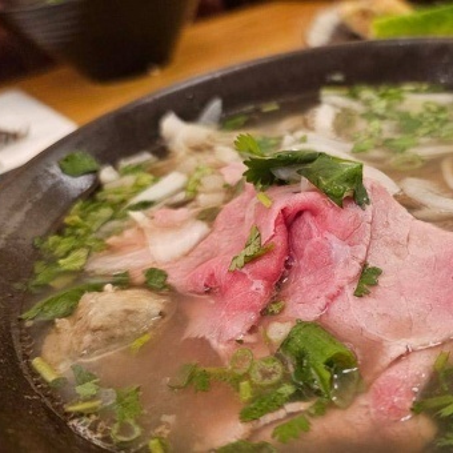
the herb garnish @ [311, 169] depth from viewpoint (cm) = 35.1
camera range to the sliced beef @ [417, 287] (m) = 0.336
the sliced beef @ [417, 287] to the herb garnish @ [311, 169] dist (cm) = 4.9
